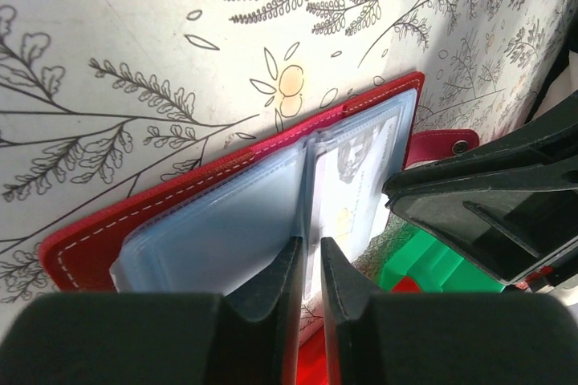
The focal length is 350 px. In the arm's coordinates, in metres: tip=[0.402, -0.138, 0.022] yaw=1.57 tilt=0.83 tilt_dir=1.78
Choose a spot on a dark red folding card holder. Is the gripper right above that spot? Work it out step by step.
Dark red folding card holder: pixel (81, 249)
Going straight down, the gripper lands at: (313, 239)
Offset right in the picture ~ -0.071 m
Offset up in the picture ~ 0.049 m, ignoring height (the point only appears below the landing spot because of the viewpoint)
Picture right, in the arm's axes = (cos(yaw), sin(yaw)) = (cos(1.57), sin(1.57)) = (0.001, 1.000)
Picture up, in the arm's axes = (-sin(yaw), cos(yaw)) = (-1.000, 0.001)
Move = offset right * picture right + offset up * picture up = -0.071 * (0.001, 1.000) + 0.049 * (-1.000, 0.001) = (-0.049, -0.071) m
Goal = tip + move = (0.402, -0.138) + (-0.049, -0.071) = (0.353, -0.209) m
Length of the move = sqrt((-0.049)**2 + (-0.071)**2) = 0.086 m
Lined up (within 0.02 m)? 0.086 >= 0.02, so no
